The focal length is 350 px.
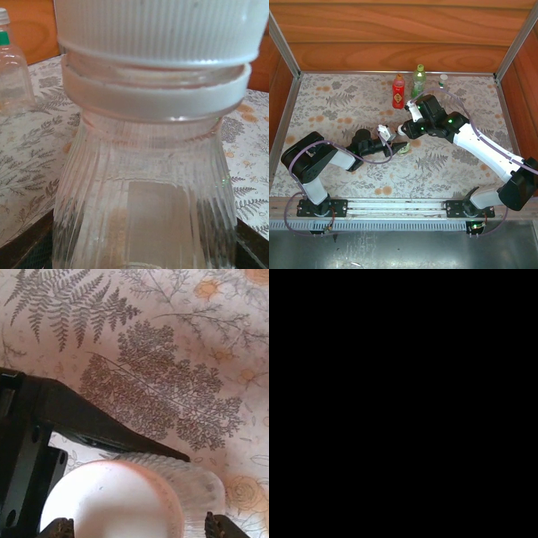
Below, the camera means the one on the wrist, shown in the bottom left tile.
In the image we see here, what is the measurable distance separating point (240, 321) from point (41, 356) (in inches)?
7.77

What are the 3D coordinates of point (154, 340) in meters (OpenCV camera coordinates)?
(0.019, -0.059, 0.330)

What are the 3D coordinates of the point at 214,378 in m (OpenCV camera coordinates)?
(0.070, -0.021, 0.305)

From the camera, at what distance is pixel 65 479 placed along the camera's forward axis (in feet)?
0.334

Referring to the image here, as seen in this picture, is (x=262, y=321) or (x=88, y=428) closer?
(x=88, y=428)

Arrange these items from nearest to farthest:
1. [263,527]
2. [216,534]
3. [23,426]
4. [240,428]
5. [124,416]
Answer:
[216,534] < [23,426] < [263,527] < [240,428] < [124,416]

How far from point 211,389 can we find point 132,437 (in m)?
0.159

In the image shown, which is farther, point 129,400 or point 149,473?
point 129,400

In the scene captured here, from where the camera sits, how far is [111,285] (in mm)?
357

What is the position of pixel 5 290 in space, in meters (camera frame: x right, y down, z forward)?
(-0.146, -0.127, 0.394)

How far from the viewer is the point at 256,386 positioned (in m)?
0.294

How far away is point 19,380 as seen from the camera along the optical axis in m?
0.166

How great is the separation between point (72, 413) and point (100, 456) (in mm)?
161

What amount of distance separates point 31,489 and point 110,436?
2.36 inches

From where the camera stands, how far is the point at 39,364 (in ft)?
1.174

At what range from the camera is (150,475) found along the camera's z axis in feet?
0.326

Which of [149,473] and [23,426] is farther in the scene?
[23,426]

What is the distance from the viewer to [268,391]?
29.0cm

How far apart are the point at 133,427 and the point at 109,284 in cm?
15.1

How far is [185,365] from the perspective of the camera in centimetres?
31.5

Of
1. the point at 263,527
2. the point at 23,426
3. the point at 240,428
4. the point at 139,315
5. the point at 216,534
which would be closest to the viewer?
the point at 216,534

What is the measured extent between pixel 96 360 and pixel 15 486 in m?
0.202

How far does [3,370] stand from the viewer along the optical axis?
16.7 centimetres
